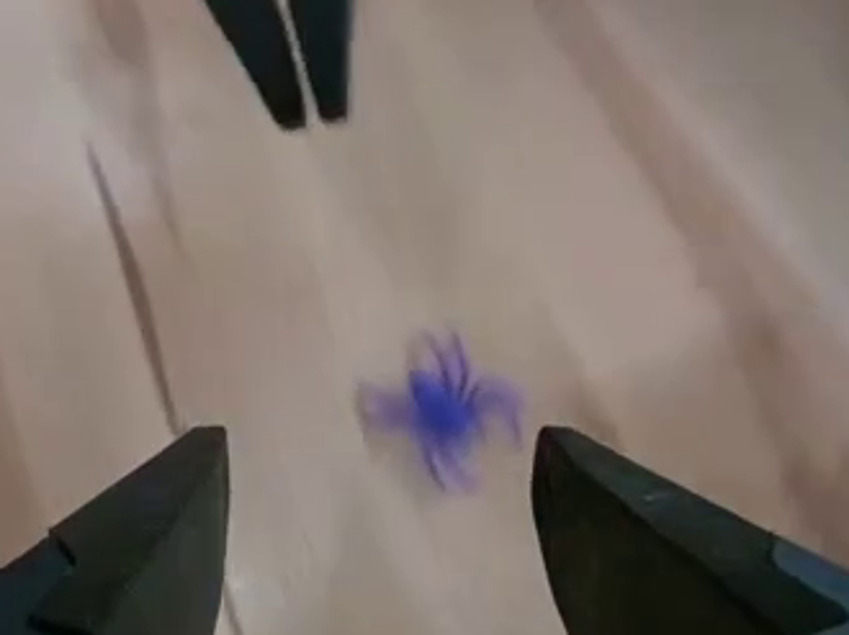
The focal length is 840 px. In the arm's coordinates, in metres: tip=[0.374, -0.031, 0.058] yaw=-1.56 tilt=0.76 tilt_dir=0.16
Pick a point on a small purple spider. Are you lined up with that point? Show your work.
Small purple spider: at (443, 404)
Spot straight below the gripper: (415, 545)
Gap right in the picture ≈ 0.007 m
Gap up in the picture ≈ 0.029 m
Picture right, in the arm's axes = (cos(yaw), sin(yaw)) = (cos(-1.56), sin(-1.56)) = (0.011, -1.000)
Picture up, in the arm's axes = (-sin(yaw), cos(yaw)) = (1.000, 0.011)
Move = gap right × picture right + gap up × picture up = 0.007 × (0.011, -1.000) + 0.029 × (1.000, 0.011) = (0.029, -0.007) m
New position = tip + move = (0.374, -0.031) + (0.029, -0.007) = (0.403, -0.038) m
Distance to move = √(0.029² + (-0.007)²) = 0.030 m
Lined up (within 0.02 m)? 0.030 ≥ 0.02, so no
